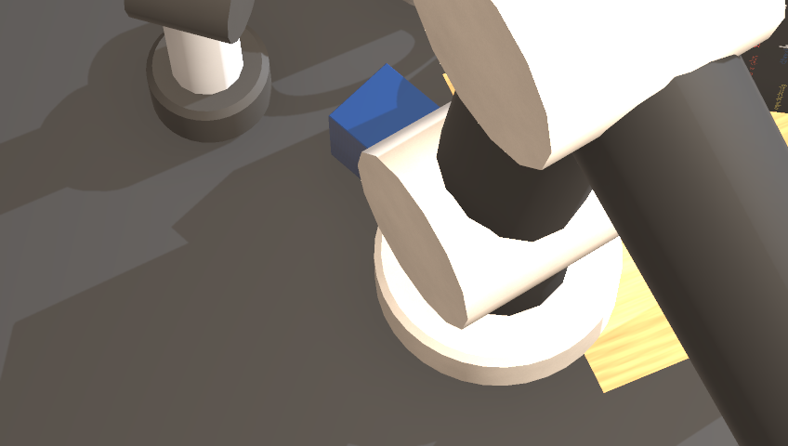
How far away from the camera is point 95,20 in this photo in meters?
1.326

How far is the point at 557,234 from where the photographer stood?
111.0 cm

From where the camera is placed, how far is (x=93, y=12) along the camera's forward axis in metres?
1.329

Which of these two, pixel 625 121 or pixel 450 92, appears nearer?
pixel 625 121

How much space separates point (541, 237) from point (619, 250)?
4.96 inches

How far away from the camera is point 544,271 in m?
1.125

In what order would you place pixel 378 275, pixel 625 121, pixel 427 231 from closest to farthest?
pixel 625 121, pixel 427 231, pixel 378 275

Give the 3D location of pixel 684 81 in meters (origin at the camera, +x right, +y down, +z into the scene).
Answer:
(0.117, -0.057, 0.875)

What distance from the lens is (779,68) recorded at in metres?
1.248

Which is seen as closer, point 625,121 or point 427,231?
point 625,121

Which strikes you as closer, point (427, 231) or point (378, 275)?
point (427, 231)

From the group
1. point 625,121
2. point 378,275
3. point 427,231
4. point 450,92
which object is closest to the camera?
point 625,121

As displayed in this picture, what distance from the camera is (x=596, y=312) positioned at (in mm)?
1200

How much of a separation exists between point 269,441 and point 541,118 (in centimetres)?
41.0

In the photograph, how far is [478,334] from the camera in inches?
47.03

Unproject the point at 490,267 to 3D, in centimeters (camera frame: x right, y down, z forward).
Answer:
(4.9, 2.2, 109.9)

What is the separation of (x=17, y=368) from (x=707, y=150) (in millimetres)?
493

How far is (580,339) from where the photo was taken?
3.926 ft

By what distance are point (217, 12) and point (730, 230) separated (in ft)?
1.213

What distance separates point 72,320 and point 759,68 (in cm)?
41.9

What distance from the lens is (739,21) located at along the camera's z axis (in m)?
0.872

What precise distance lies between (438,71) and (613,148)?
16.84 inches

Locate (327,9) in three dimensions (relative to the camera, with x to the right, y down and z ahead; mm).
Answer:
(-41, -130, 1328)
